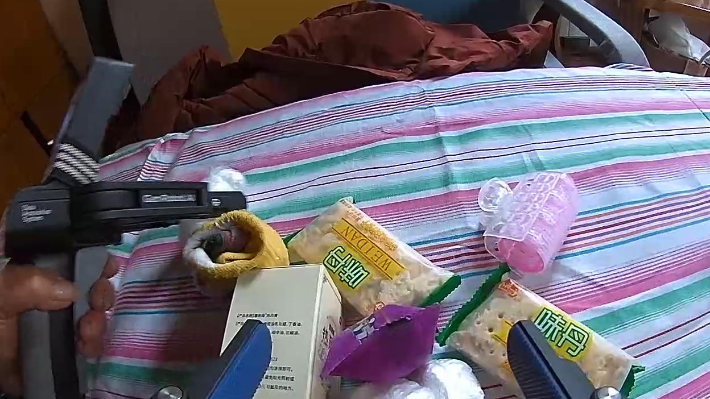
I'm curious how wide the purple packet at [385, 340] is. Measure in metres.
Approx. 0.048 metres
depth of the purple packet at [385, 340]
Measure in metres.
Approx. 0.144 metres
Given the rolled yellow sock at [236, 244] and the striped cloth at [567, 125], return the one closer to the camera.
The rolled yellow sock
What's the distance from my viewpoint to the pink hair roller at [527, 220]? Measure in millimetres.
Approx. 198 millimetres
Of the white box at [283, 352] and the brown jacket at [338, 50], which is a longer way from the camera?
The brown jacket
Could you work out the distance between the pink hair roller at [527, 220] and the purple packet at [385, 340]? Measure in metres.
Approx. 0.113 metres
